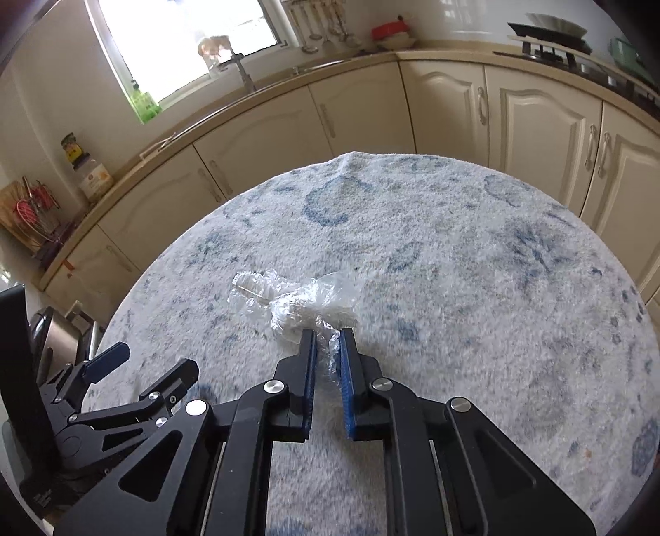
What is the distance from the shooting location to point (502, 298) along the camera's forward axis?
0.396 feet

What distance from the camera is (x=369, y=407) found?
71 mm

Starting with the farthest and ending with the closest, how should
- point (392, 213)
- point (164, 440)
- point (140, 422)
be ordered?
point (392, 213), point (140, 422), point (164, 440)

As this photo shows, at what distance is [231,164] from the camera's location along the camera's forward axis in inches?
28.63

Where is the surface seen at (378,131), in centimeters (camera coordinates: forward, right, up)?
(89.4, 21.6, 55.7)

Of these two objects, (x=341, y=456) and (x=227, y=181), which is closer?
(x=341, y=456)

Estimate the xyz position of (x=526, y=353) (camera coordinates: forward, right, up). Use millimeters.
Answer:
(96, 105, -43)

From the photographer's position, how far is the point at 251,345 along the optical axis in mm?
159

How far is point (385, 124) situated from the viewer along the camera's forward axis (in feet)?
2.917

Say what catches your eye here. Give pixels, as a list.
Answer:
- crumpled clear plastic wrapper (297, 300)

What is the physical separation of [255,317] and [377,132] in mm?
977

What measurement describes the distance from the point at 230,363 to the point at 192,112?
130.9cm

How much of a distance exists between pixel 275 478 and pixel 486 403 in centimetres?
11.2

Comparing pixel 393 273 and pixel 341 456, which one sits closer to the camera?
pixel 341 456

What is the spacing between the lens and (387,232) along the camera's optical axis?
0.184m

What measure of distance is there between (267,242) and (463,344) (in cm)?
17.8

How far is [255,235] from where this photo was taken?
238mm

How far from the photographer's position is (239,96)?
1.011 meters
